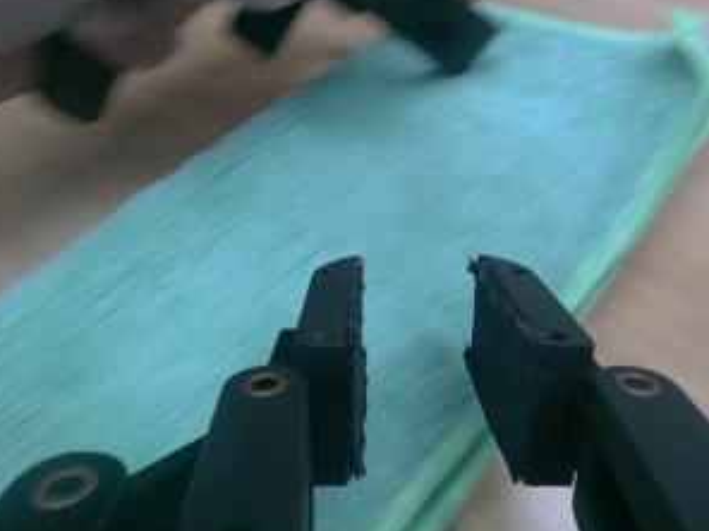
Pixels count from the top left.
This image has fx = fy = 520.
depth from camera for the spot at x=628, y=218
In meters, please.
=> I'd say 0.143 meters.
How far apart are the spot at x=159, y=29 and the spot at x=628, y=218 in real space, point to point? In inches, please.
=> Approximately 6.0 inches.
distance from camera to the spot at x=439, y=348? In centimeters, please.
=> Its depth is about 11.6 centimeters.
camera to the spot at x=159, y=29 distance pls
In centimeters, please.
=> Estimated at 16.3 centimeters.
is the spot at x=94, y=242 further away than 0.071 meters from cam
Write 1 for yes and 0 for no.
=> 1
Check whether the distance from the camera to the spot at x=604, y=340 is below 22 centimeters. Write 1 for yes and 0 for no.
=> 1
